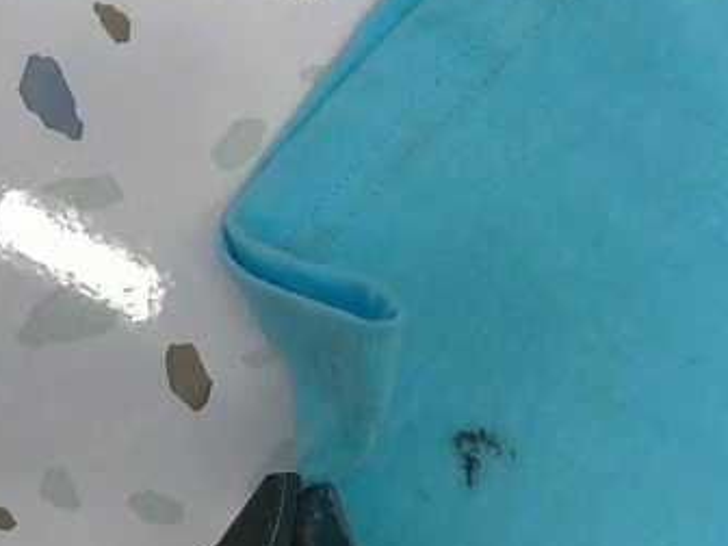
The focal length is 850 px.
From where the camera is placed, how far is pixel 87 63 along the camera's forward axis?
15.6 cm

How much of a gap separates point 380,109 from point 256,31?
0.026 metres

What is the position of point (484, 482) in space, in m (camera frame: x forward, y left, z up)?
(0.169, -0.024, -0.043)

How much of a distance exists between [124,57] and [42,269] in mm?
43

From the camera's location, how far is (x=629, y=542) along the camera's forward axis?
6.81 inches

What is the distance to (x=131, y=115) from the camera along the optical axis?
0.158m

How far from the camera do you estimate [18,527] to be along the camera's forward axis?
0.169 meters

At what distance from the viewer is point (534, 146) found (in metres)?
0.161

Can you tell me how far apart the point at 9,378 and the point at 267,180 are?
0.065 meters

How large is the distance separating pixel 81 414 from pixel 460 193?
8.6 centimetres

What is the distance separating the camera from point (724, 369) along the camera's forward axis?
0.554ft

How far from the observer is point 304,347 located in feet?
0.532

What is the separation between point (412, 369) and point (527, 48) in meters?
0.063

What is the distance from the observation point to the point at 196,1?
0.156 meters

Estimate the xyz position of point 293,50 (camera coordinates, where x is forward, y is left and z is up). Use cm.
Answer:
(15.8, 1.3, 4.0)

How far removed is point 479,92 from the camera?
0.159 metres

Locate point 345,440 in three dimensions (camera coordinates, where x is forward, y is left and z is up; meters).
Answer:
(0.166, 0.004, -0.033)
